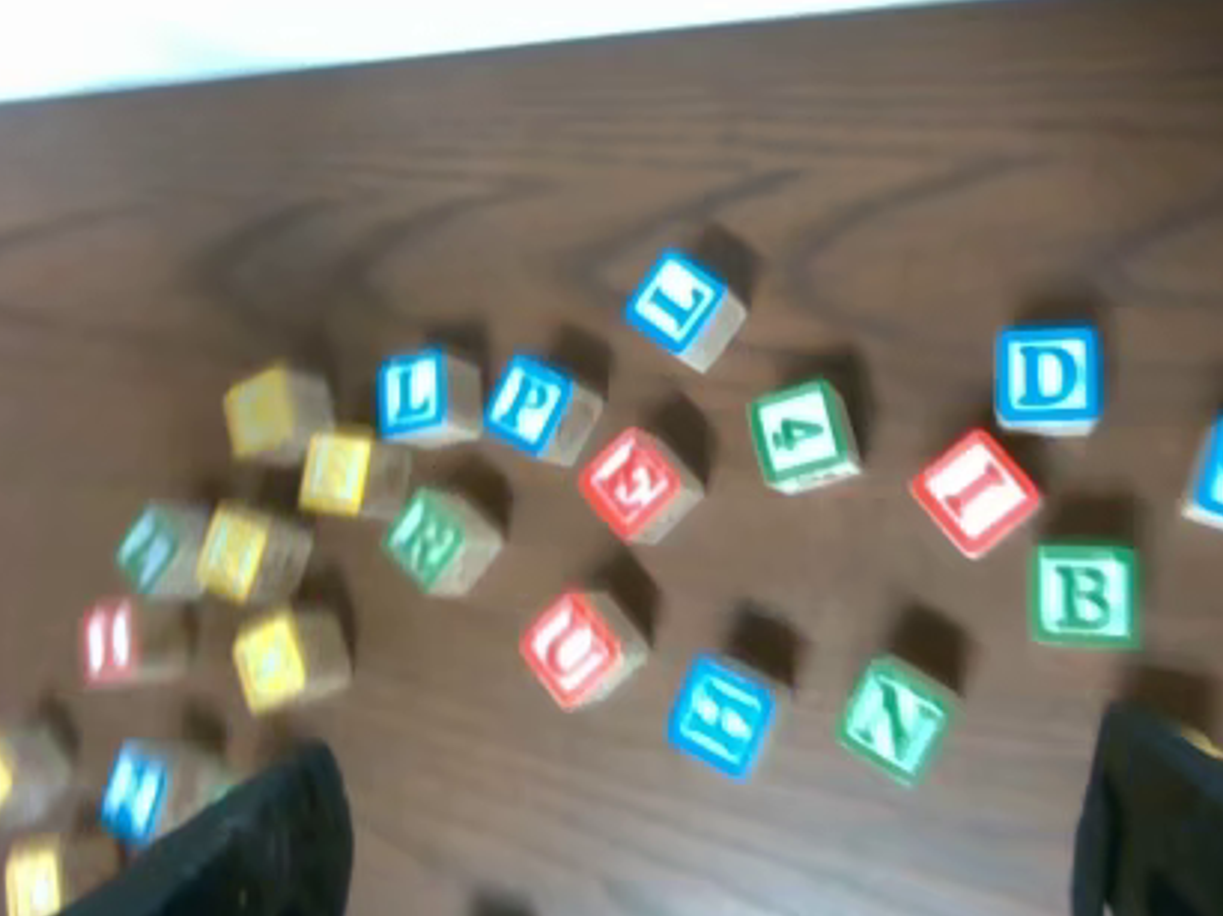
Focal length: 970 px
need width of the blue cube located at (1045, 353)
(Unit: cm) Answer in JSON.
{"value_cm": 3.1}

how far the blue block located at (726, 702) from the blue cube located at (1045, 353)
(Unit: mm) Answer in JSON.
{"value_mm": 155}

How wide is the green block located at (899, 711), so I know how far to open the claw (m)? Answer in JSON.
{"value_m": 0.029}

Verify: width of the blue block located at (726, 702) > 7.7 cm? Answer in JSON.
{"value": false}

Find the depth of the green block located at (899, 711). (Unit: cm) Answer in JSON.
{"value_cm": 30.8}

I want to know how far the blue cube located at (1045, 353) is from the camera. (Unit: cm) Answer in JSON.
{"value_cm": 30.8}

